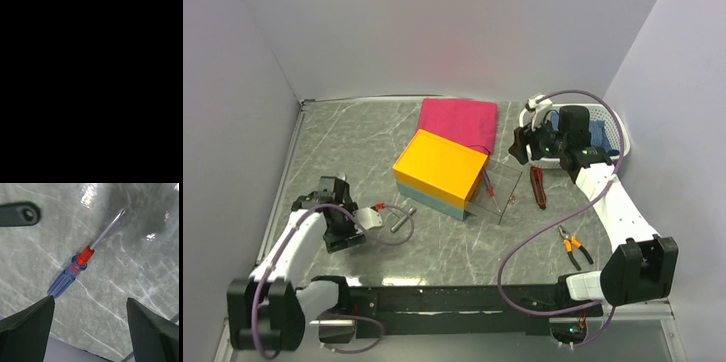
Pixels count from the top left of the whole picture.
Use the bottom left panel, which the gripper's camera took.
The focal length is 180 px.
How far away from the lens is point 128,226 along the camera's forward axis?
0.176 meters

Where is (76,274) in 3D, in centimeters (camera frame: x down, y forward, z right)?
(0.3, 22.3, -1.6)

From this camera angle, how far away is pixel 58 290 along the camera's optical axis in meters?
0.246

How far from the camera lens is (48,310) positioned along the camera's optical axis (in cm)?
13.1

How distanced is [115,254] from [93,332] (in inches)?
6.52

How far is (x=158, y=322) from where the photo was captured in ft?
0.289

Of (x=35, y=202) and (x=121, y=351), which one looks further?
(x=121, y=351)

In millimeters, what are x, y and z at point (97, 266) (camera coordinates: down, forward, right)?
(-7, 217, 10)

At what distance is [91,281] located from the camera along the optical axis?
23.3 cm

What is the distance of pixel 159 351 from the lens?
0.227 feet

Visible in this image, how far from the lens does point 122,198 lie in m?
0.162

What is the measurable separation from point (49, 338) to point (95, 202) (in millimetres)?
329

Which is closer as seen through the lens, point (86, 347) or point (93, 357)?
point (86, 347)

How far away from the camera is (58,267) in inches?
9.21

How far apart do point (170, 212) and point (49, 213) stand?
0.121 metres

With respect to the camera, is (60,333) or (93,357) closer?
(60,333)

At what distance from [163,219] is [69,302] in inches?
6.93
